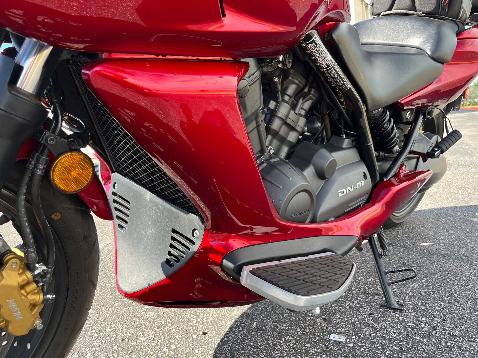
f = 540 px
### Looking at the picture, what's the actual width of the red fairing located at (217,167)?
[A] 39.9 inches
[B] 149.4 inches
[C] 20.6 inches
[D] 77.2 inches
[C] 20.6 inches

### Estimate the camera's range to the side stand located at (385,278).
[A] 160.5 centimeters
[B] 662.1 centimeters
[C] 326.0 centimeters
[A] 160.5 centimeters

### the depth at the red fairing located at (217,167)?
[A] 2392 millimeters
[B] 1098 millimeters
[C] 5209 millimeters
[B] 1098 millimeters

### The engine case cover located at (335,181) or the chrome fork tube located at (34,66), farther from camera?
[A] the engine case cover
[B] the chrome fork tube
[A] the engine case cover

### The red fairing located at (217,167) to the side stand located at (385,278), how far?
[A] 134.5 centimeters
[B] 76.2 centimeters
[B] 76.2 centimeters

